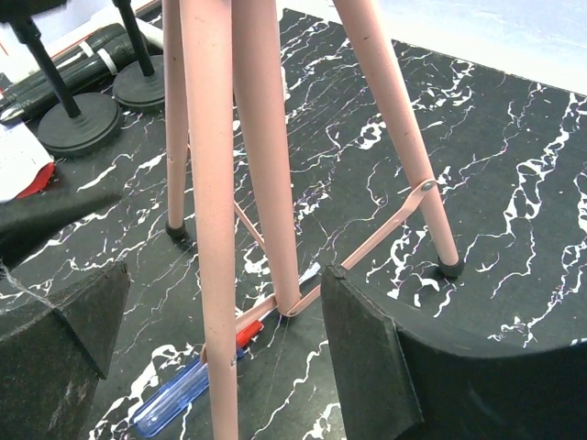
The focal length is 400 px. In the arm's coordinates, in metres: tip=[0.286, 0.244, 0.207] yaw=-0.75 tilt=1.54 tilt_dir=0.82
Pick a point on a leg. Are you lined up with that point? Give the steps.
Leg: pixel (256, 25)
Going straight down, the gripper lands at: (221, 271)
Gap right in the image ≈ 0.024 m
Gap up in the image ≈ 0.037 m
Image right, in the arm's axes = (cos(yaw), sin(yaw)) = (cos(-0.75), sin(-0.75)) = (0.732, -0.682)
Image up, in the arm's axes = (-sin(yaw), cos(yaw)) = (0.682, 0.732)
Move = gap right × image right + gap up × image up = 0.024 × (0.732, -0.682) + 0.037 × (0.682, 0.732) = (0.043, 0.011) m
Target = tip + move = (0.286, 0.244) + (0.043, 0.011) = (0.329, 0.255) m
Distance to move = √(0.043² + 0.011²) = 0.044 m
Lined up (within 0.02 m)? 0.044 ≥ 0.02, so no
